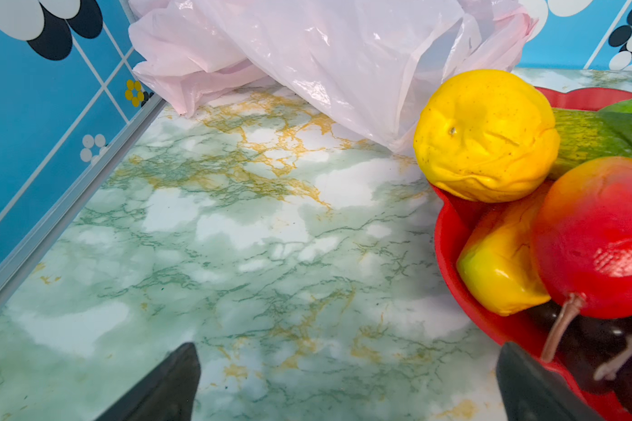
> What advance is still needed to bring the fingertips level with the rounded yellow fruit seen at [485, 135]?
0.085 metres.
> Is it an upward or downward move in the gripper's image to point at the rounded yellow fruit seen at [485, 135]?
Up.
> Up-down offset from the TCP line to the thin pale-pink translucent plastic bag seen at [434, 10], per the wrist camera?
Up by 0.094 metres.
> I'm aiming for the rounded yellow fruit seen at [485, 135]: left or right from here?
Right.
